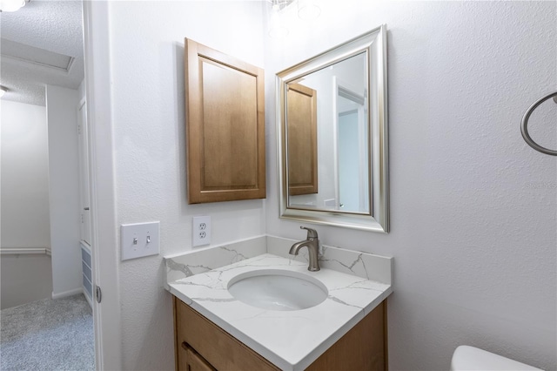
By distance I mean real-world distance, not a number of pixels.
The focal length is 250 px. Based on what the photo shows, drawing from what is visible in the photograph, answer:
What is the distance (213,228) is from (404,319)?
2.71 feet

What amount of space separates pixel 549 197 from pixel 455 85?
0.39m

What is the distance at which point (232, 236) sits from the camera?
4.00 feet

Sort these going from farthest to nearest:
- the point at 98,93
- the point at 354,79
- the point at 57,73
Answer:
the point at 57,73 → the point at 354,79 → the point at 98,93

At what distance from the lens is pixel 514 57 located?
68 centimetres

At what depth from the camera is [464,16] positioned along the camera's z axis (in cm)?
76

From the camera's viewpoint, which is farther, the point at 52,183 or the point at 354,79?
the point at 52,183

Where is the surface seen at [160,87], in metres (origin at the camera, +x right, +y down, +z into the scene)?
(-0.46, -0.38, 0.99)

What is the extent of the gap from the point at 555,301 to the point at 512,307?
9cm

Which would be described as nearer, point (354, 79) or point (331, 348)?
point (331, 348)

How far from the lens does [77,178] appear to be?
9.15 ft

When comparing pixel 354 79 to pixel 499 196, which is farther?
pixel 354 79

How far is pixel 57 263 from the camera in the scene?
8.86 ft

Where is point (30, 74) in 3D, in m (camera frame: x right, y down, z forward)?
(-2.27, -1.01, 2.32)

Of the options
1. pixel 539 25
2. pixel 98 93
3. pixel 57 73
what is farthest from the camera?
pixel 57 73

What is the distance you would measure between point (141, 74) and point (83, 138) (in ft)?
7.72

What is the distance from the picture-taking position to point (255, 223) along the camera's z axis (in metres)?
1.33

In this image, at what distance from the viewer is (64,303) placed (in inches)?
102

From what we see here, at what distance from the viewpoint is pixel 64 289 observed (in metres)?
2.73

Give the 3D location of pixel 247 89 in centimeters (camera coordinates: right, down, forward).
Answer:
(-15, -46, 123)

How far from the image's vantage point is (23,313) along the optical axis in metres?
2.39

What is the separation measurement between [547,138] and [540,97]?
11 cm

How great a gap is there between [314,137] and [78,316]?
8.96ft
